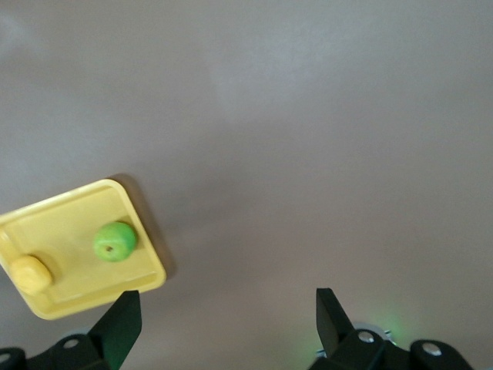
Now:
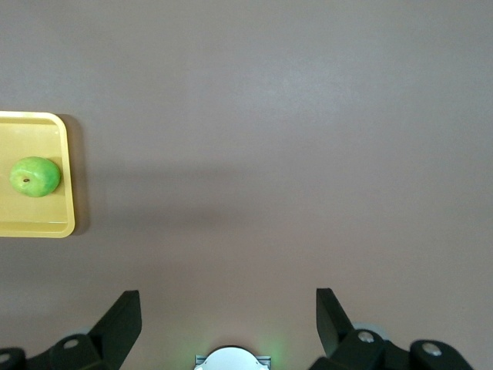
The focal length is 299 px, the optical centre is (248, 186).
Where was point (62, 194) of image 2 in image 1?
[143, 248]
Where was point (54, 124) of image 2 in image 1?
[110, 187]
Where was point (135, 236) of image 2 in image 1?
[222, 262]
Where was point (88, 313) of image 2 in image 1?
[204, 343]
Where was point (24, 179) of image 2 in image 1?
[107, 249]
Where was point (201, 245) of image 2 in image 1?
[287, 249]
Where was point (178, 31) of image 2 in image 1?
[191, 50]
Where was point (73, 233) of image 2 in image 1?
[167, 279]
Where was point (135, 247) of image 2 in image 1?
[225, 271]
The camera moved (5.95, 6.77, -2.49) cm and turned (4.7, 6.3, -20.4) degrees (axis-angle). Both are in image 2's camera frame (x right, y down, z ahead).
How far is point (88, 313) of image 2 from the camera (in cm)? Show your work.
Same point in image 1: (204, 343)
Lens distortion: small
Corrected for the turn = (204, 343) rotated by (-4.7, -6.3, 20.4) degrees = (106, 347)
Parallax in y = 347 - 313 = 34 px
Pixels from centre = 347 - 186 = 161 px
Depth = (focal length * move down - pixels from centre * move ahead) / parallax = (299 * 6.77 - 161 * (-2.49)) / 34 = (2024.23 - (-400.89)) / 34 = 2425.12 / 34 = 71.3 cm
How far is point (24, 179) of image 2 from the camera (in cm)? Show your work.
Same point in image 1: (107, 249)
Lens distortion: small
Corrected for the turn = (107, 249) rotated by (-4.7, -6.3, 20.4) degrees = (44, 216)
Parallax in y = 216 - 179 = 37 px
Pixels from centre = 216 - 186 = 30 px
Depth = (focal length * move down - pixels from centre * move ahead) / parallax = (299 * 6.77 - 30 * (-2.49)) / 37 = (2024.23 - (-74.7)) / 37 = 2098.93 / 37 = 56.7 cm
